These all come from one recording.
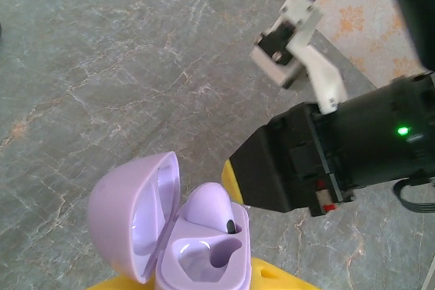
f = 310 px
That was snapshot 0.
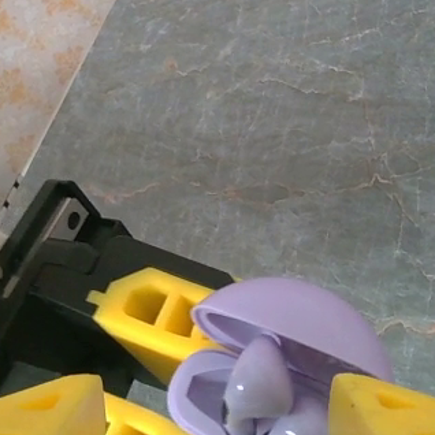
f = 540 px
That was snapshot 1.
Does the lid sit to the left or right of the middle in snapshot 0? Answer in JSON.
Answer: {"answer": "left"}
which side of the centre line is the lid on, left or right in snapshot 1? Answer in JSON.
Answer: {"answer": "right"}
